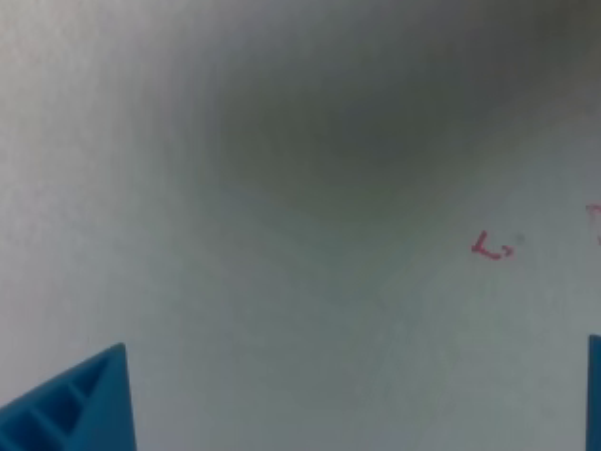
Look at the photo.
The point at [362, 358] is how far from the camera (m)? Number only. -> 0.358
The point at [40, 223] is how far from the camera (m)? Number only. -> 0.344
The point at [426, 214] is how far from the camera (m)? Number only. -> 0.338
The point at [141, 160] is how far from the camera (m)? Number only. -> 0.335
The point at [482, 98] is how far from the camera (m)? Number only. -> 0.324
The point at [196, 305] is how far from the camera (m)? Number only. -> 0.353
